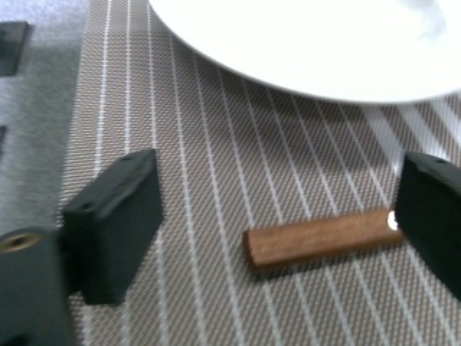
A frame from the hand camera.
Give your best guess for how wide the wooden handle is. [inches]
0.6 inches.
how long is the thing, the wooden handle
[inches]
2.3 inches.
Work out how far the wooden handle is from the camera's viewpoint. [inches]
4.7 inches.
What is the distance between the camera and the white plate (inches)?
7.8 inches.
